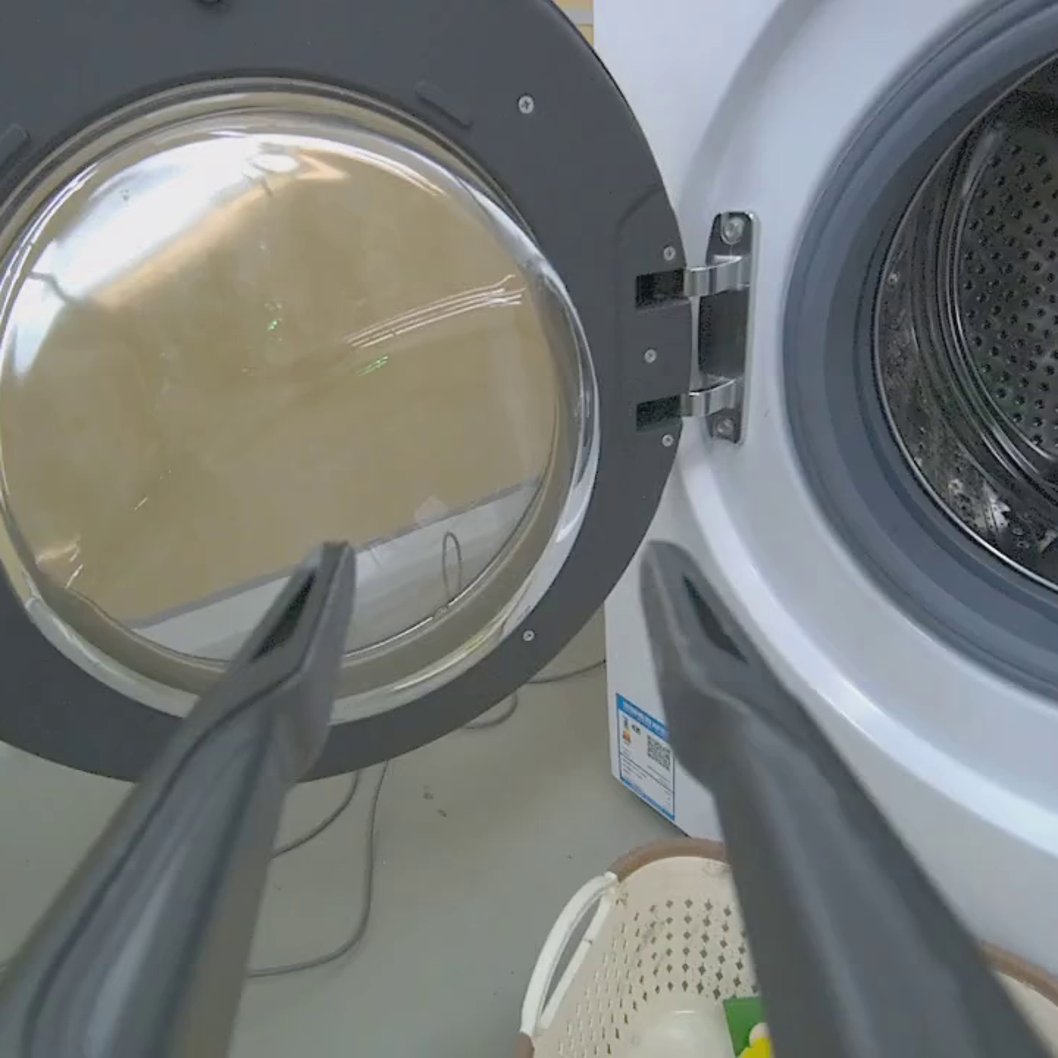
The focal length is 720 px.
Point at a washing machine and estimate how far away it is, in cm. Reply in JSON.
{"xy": [216, 354], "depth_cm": 32.9}
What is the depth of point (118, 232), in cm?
30.3
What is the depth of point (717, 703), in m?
0.080
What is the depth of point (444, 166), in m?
0.334
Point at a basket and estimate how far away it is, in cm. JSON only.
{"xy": [641, 967], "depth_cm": 52.2}
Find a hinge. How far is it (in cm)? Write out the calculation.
Position in the image: (719, 281)
Edges: (710, 435), (721, 214)
Size in pixels = sqrt((721 - 710)^2 + (435 - 214)^2) = 221 px
Real size ≈ 13.8 cm
Distance = focal length * real size / size in pixels = 720 * 13.8 / 221 = 45.0 cm
